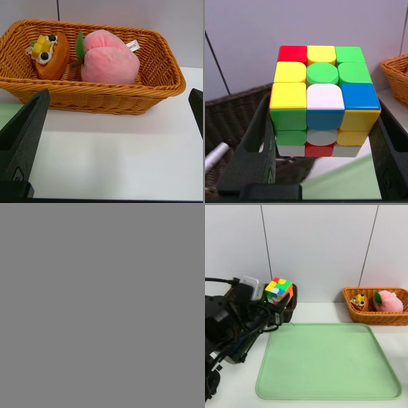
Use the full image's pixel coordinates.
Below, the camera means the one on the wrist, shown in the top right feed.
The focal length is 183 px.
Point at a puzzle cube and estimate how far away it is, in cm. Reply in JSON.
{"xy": [322, 95], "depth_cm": 9.4}
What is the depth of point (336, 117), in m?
0.09
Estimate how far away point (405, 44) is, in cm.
45.0
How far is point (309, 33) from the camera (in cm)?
34.8
